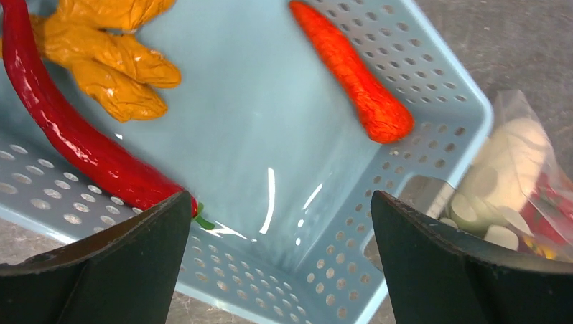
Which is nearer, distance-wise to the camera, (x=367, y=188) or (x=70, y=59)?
(x=70, y=59)

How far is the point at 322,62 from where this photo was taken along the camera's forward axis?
0.256 metres

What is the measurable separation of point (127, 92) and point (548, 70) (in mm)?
454

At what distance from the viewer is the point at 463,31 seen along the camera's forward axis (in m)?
0.309

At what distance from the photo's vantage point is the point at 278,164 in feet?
0.848

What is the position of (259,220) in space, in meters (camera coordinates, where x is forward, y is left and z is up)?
(0.261, 0.023, -0.049)

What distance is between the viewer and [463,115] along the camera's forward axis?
239 mm

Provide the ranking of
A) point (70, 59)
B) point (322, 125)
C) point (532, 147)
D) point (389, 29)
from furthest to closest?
point (532, 147) > point (322, 125) > point (389, 29) > point (70, 59)

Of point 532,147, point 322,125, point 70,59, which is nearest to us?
point 70,59

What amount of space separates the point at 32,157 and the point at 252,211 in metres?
0.150

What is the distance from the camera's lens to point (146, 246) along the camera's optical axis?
101 millimetres

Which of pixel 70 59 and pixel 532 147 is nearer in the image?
pixel 70 59

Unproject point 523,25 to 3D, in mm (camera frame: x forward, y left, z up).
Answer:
(339, -261, 150)

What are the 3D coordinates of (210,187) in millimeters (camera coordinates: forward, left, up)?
(241, 59, -20)

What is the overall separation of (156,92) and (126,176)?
0.064 metres

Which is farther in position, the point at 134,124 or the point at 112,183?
the point at 134,124

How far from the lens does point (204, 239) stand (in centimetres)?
22.9

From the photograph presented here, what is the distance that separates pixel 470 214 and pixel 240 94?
0.245 m

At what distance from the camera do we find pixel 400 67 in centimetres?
23.9

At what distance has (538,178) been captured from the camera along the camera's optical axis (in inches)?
12.25

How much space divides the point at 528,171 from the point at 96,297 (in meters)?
0.362

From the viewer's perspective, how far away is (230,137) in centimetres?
24.0

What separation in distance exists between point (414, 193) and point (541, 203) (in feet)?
0.533
